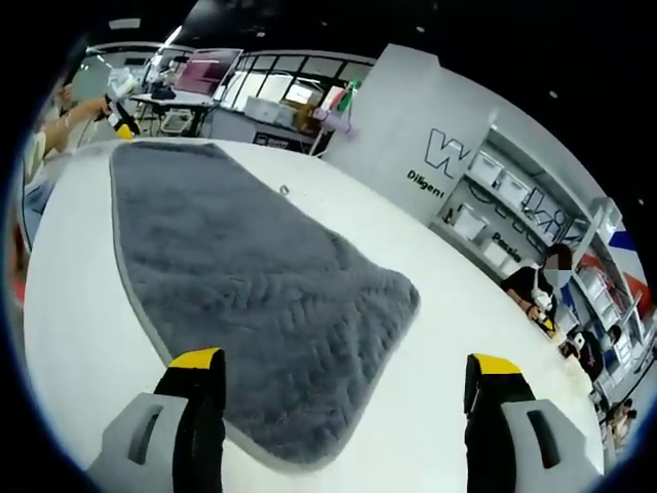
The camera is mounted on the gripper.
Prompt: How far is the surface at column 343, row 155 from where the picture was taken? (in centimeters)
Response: Approximately 266.6 cm

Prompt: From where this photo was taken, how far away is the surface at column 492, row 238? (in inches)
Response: Approximately 84.3 in

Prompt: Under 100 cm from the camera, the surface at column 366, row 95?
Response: Nope

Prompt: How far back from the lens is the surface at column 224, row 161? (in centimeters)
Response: Approximately 45.0 cm

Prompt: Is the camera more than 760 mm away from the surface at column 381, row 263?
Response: Nope

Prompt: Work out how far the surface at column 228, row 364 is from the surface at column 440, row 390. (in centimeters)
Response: Approximately 23.0 cm

